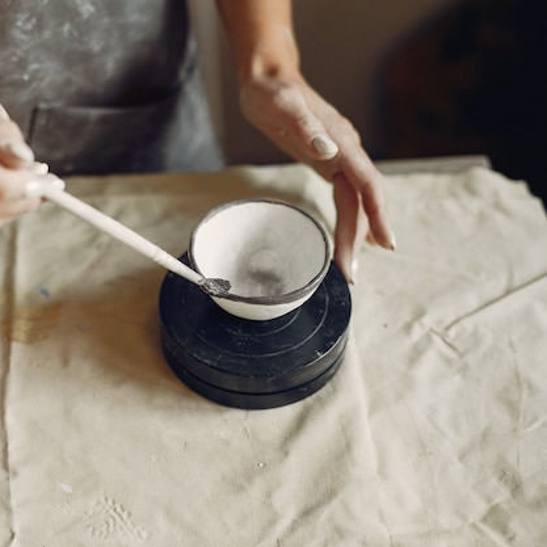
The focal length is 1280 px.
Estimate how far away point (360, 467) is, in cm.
86.0
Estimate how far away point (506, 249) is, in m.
0.988
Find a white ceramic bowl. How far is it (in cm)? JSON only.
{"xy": [261, 256], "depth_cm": 94.4}
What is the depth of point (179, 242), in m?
1.002
